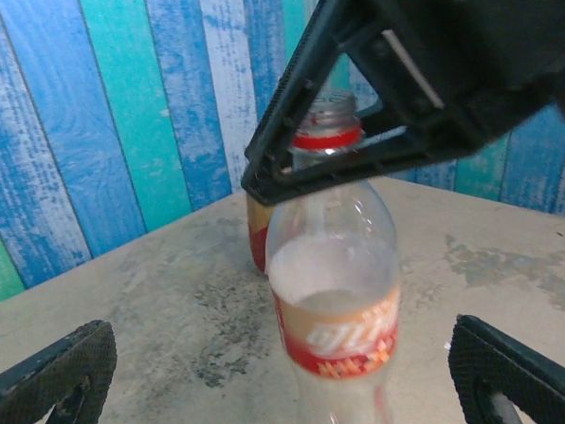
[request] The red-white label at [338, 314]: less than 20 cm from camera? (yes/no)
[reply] Yes
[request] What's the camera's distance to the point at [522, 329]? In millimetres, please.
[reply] Around 371 mm
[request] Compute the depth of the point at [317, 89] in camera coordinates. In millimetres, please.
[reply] Around 115 mm
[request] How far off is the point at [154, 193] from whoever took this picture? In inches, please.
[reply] Around 24.7 in
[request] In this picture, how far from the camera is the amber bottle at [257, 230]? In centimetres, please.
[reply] Around 45.8 cm
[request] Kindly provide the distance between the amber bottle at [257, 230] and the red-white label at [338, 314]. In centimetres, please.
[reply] Around 30.7 cm
